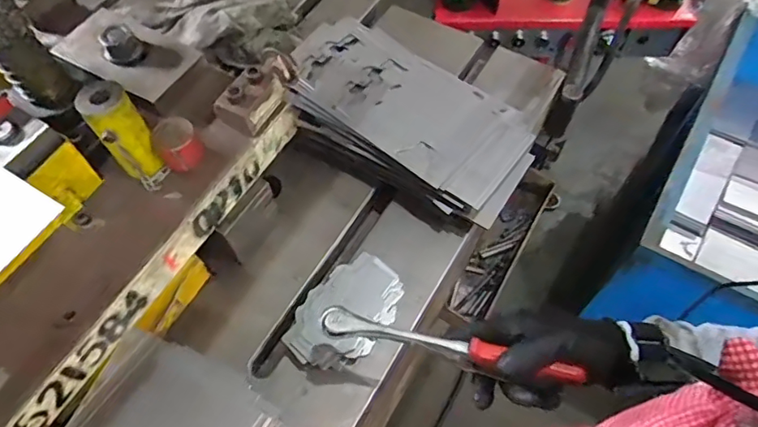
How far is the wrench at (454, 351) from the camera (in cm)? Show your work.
Opposite edges: (321, 316), (585, 383)
Physical span parallel to the image plane ≈ 22.8 cm
Apparent span = √((585 − 321)² + (383 − 316)²) = 272 px
Focal length ≈ 530 px
Depth = focal length × physical span ÷ apparent span = 530 × 22.8 ÷ 272 = 44.4 cm
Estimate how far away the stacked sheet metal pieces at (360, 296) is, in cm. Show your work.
Opposite edges: (381, 260), (302, 364)
Physical span parallel to the image plane ≈ 13.8 cm
Apparent span = √((381 − 302)² + (364 − 260)²) = 131 px
Depth = focal length × physical span ÷ apparent span = 530 × 13.8 ÷ 131 = 55.8 cm
